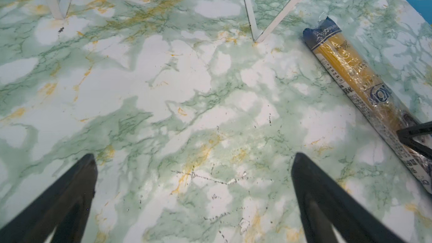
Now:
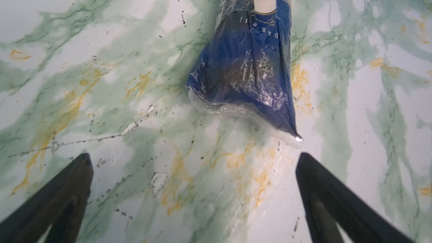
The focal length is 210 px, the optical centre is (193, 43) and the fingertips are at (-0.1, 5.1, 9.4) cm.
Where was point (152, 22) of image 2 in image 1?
[251, 115]
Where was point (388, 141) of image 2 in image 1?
out of view
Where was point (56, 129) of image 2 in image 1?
[194, 165]
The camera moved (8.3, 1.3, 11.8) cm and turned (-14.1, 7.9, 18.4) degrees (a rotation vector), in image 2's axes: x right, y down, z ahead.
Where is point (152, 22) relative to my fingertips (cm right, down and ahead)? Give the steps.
Same point in image 1: (251, 115)
Lens distortion: small
Without the rotation = (251, 115) rotated by (14.1, -7.9, -18.4) degrees = (230, 45)
Parallax in x = 230 - 152 = 78 px
Pixels from centre = 230 - 193 = 37 px
Depth = (focal length * move right - pixels from centre * move ahead) / parallax = (210 * 8.3 - 37 * 11.8) / 78 = (1743 - 436.6) / 78 = 1306.4 / 78 = 16.7 cm
Right of the camera = (x - centre x) * depth / focal length = (152 - 193) * 16.7 / 210 = -3.3 cm
Down from the camera = (y - centre y) * depth / focal length = (22 - 43) * 16.7 / 210 = -1.7 cm
Offset = (right, down, depth) - fingertips = (-3.3, -1.7, 16.7) - (-0.1, 5.1, 9.4) = (-3.2, -6.8, 7.3) cm
Is that point where the fingertips would close? no
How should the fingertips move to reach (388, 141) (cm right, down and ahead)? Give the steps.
Same point in image 1: out of view, so can't triangulate
Estimated depth: about 18.0 cm
Right of the camera: about 16.8 cm
Down from the camera: about 7.9 cm
Offset = (right, down, depth) - fingertips = (16.8, 7.9, 18.0) - (-0.1, 5.1, 9.4) = (16.9, 2.8, 8.6) cm
Is that point where the fingertips would close? no
